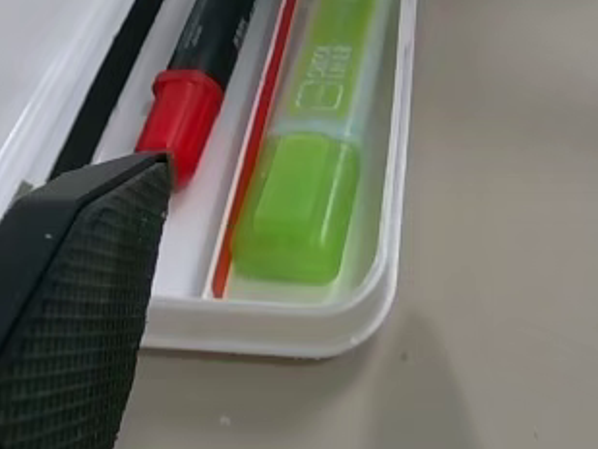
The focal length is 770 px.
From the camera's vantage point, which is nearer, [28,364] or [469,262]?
[28,364]

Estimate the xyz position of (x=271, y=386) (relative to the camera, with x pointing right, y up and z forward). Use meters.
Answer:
(-0.005, -0.034, 0.171)

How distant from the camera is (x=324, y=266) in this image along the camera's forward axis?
17.3 cm

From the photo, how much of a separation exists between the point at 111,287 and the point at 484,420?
0.327ft

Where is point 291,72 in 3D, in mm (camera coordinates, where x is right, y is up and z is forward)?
(-2, 42, 207)

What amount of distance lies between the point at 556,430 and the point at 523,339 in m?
0.021

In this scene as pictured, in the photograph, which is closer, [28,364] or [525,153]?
[28,364]

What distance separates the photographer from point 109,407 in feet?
0.279

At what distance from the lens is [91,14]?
0.722 feet

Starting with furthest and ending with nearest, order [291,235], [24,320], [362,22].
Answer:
1. [362,22]
2. [291,235]
3. [24,320]

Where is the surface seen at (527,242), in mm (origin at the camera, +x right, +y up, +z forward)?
(56, -5, 185)

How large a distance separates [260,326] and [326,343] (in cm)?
1.5

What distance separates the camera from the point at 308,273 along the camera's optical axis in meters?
0.173

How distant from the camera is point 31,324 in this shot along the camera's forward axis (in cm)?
6.8

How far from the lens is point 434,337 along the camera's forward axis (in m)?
0.172

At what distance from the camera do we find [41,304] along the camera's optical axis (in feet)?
0.227

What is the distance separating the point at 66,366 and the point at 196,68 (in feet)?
0.475

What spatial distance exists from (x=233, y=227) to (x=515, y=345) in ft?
0.228

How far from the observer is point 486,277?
0.180 m

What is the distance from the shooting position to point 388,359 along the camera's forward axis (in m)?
0.171

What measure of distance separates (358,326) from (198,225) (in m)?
0.052

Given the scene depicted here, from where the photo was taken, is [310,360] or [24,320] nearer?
[24,320]

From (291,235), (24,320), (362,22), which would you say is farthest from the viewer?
(362,22)
